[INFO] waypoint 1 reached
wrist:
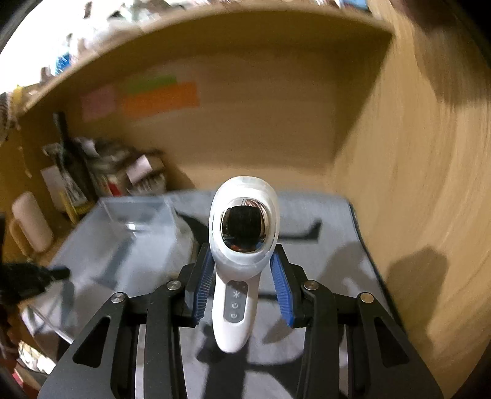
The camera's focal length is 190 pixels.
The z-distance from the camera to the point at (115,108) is 380 mm.
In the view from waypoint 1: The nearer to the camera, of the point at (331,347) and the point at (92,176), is the point at (331,347).
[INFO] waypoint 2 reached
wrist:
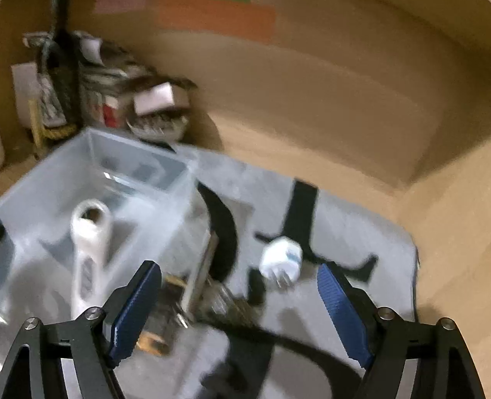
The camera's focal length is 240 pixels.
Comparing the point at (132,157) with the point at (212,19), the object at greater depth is the point at (212,19).
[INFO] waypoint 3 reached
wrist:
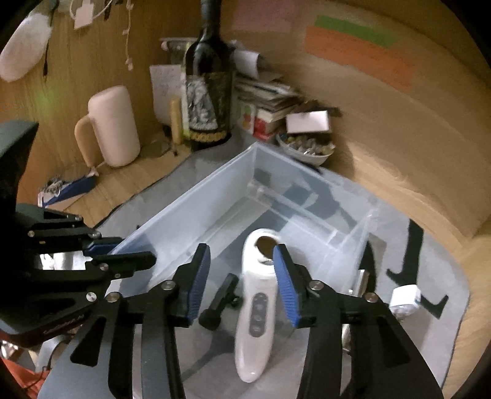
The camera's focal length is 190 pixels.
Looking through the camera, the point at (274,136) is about 320 mm away.
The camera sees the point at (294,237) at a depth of 229 mm.
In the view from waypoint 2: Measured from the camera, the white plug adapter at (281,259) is 226 mm away.
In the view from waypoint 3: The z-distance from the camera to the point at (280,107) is 278 mm.
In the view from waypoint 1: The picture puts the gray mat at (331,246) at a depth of 287 mm.
